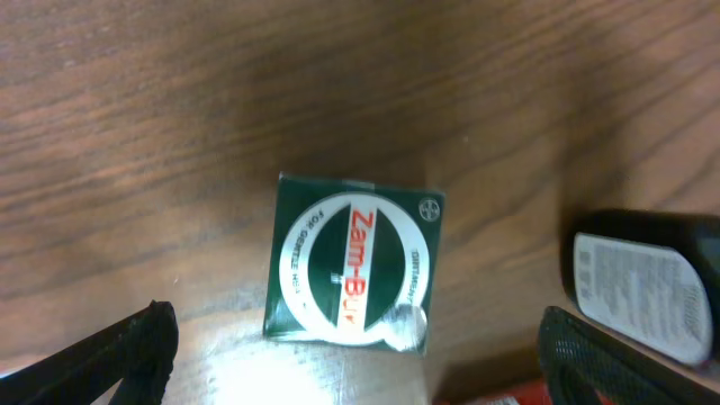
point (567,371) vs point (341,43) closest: Point (567,371)
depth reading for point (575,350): 3.2 inches
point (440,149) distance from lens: 6.4 inches
